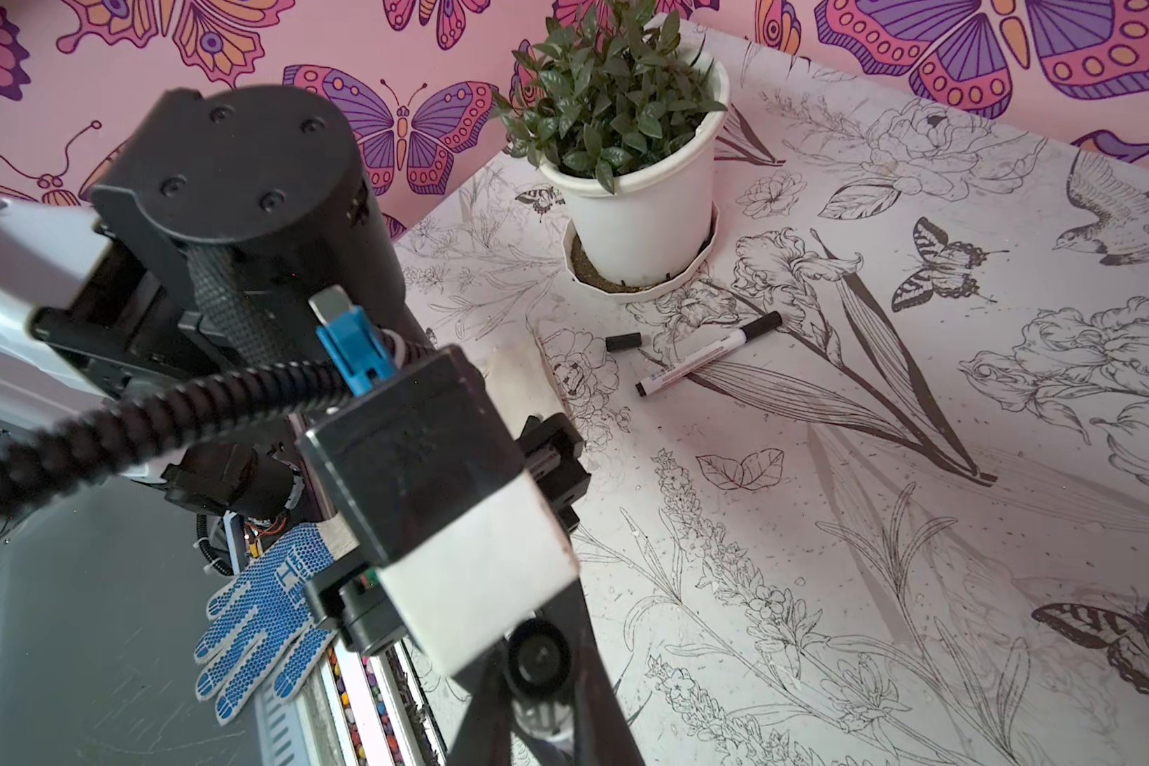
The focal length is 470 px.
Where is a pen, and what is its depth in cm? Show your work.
Location: (766, 322)
Edge pixels: (637, 390), (780, 315)
Size in pixels = √((780 - 637)² + (390 - 315)²) = 161 px
Actual size ≈ 13.9 cm
Depth = focal length × actual size / size in pixels = 470 × 13.9 / 161 = 40.6 cm
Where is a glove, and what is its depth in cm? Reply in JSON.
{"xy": [262, 619], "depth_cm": 46.6}
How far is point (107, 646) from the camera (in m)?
0.531
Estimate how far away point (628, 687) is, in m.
0.348
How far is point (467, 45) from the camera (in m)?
0.643
